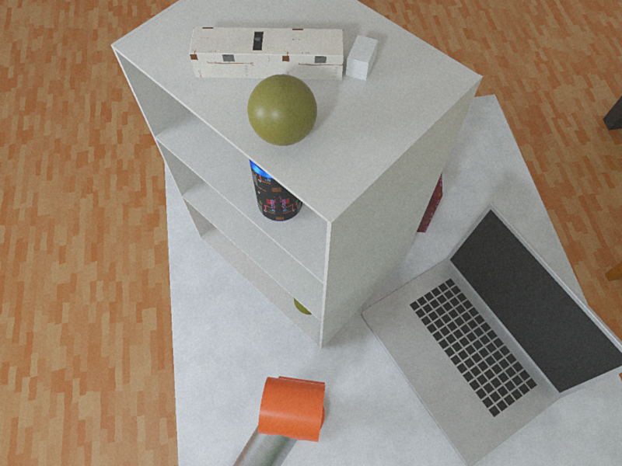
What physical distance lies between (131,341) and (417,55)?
1507 millimetres

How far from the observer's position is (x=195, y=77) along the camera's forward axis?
0.595 meters

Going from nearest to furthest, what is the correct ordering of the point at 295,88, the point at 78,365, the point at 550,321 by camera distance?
the point at 295,88, the point at 550,321, the point at 78,365

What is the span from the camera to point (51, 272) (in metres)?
1.870

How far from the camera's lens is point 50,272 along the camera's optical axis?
6.137 ft

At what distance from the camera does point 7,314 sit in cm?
179.7

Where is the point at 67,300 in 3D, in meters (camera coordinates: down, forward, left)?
(0.249, 1.821, 0.904)

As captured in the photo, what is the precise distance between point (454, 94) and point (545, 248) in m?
0.659

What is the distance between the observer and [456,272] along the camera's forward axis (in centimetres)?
106.1

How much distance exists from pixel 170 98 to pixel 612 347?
31.77 inches

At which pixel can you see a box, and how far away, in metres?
(267,53), 0.560 metres

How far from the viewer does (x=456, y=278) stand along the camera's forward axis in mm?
1055

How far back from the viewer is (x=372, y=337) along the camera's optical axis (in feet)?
3.314

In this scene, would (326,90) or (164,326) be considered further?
(164,326)

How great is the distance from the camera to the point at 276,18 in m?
0.640

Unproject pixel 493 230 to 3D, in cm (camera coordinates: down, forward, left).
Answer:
(-0.5, 91.8, -34.1)

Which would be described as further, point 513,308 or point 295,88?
point 513,308

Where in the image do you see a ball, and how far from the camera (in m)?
[282,109], 0.488 m

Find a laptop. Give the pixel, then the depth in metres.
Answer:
[492, 337], 0.997 metres

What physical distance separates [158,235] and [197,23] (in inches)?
55.53

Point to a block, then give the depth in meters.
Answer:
[361, 57], 0.571 meters
